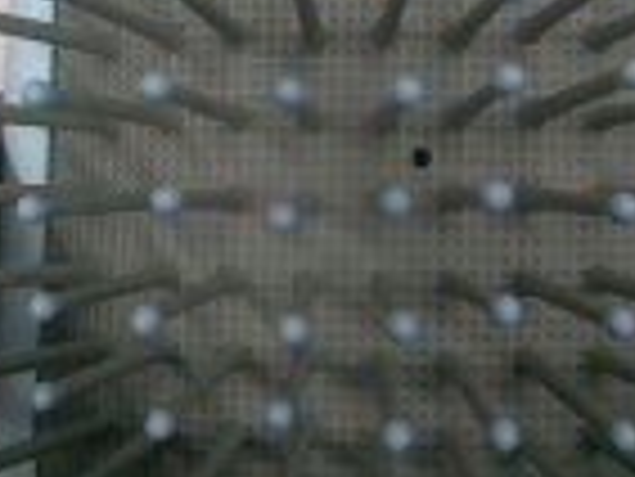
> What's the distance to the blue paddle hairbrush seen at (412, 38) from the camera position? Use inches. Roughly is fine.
3 in
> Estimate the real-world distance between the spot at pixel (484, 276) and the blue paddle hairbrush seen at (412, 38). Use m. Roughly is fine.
0.02 m
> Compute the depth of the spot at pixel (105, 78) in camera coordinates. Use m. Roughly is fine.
0.08 m
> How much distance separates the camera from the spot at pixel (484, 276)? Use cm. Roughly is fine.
8 cm
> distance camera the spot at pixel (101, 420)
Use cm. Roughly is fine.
8 cm
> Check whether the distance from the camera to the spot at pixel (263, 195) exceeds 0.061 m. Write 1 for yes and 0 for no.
1
